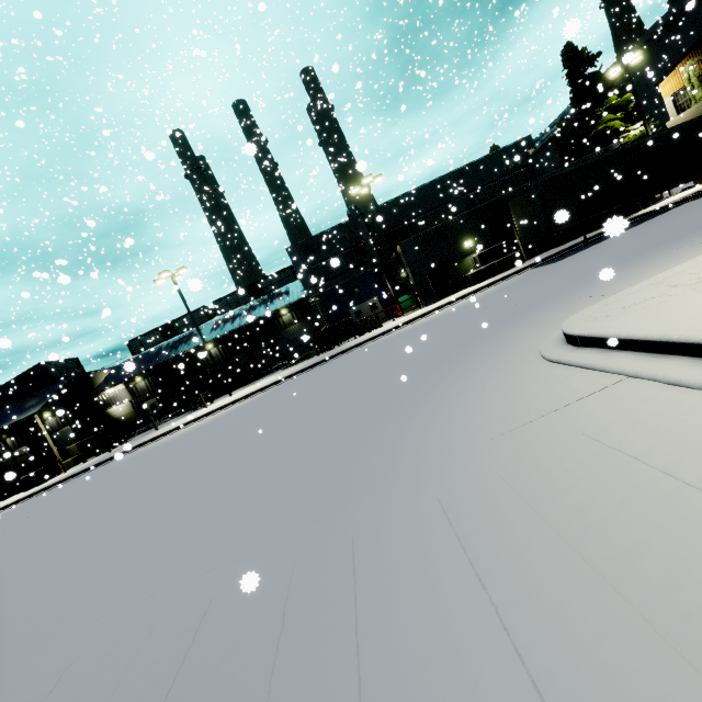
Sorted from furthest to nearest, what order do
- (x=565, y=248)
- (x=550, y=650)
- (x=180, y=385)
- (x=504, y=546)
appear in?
(x=180, y=385), (x=565, y=248), (x=504, y=546), (x=550, y=650)

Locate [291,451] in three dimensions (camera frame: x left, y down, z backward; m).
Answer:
(1.12, 1.88, -6.58)

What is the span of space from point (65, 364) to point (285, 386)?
3407 cm

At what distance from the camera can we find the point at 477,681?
1626 millimetres

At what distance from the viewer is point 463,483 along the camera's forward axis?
125 inches

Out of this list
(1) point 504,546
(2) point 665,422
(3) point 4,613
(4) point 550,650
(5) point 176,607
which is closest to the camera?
(4) point 550,650

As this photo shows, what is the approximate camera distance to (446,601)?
209 centimetres

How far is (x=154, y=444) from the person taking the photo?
64.9 feet

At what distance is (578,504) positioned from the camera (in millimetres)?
2369

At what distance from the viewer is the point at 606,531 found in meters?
2.08

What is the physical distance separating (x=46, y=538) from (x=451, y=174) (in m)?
35.9

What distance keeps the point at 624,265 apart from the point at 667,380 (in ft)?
26.6

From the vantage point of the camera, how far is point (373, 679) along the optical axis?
1.86m

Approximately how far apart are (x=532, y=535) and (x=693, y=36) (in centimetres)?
5507

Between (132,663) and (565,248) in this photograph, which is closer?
(132,663)

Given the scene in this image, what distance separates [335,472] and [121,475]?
13.0 m

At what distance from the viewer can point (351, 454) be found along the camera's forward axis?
5.04m

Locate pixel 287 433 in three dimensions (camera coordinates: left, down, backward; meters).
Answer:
(1.45, 1.90, -8.07)

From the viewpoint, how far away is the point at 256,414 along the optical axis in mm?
13508

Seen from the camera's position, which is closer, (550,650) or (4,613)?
(550,650)

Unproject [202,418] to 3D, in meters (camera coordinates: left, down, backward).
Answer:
(9.05, 4.11, -21.38)

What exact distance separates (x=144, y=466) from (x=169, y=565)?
1073cm

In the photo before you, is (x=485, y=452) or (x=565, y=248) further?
(x=565, y=248)
